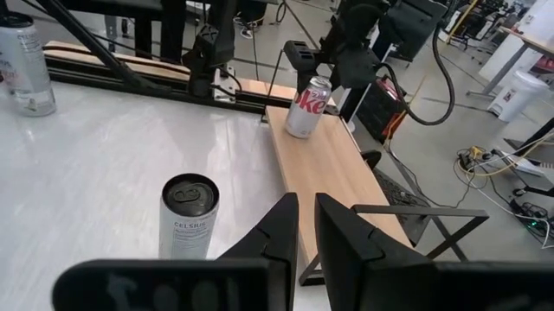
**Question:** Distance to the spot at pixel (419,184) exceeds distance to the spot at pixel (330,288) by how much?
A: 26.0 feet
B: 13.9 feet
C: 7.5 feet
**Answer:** C: 7.5 feet

